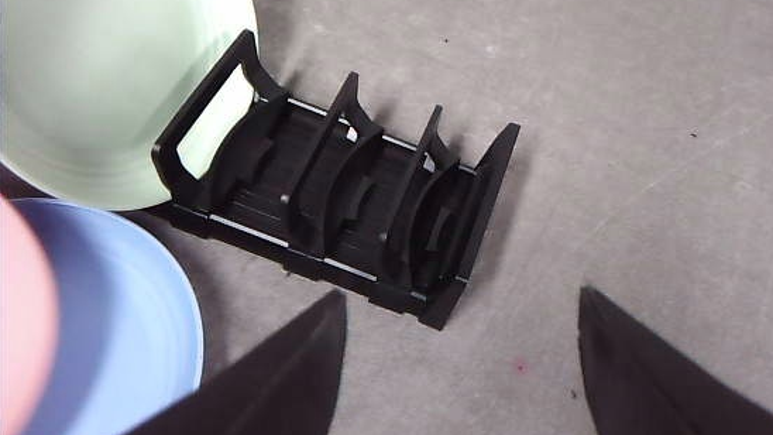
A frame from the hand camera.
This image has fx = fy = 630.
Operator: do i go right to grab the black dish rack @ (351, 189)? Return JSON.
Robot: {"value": false}
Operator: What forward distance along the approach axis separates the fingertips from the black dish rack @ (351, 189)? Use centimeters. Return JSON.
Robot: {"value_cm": 29.0}
